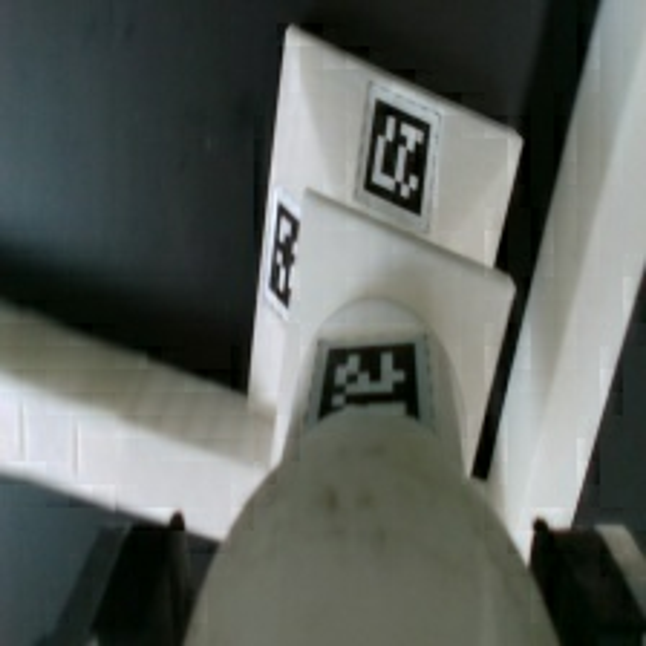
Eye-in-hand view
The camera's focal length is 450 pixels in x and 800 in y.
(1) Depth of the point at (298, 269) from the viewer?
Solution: Maybe 13.2 cm.
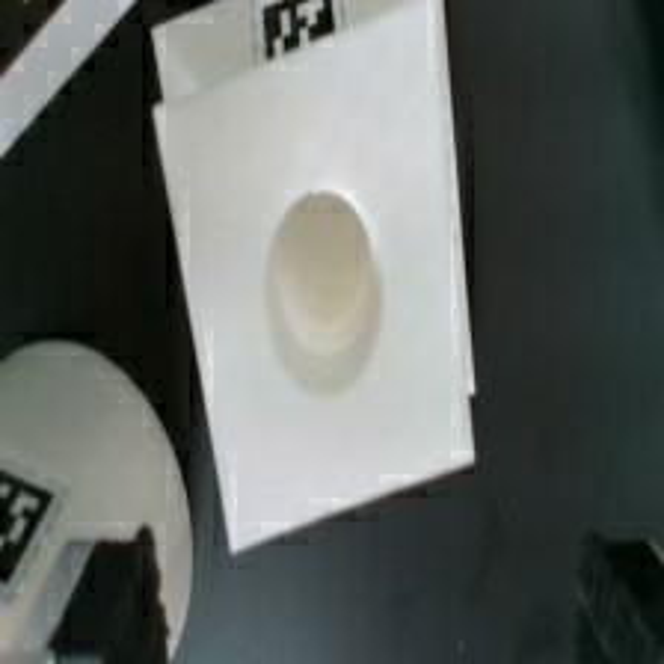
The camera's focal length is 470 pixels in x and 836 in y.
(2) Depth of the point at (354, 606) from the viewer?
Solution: Maybe 18.3 cm.
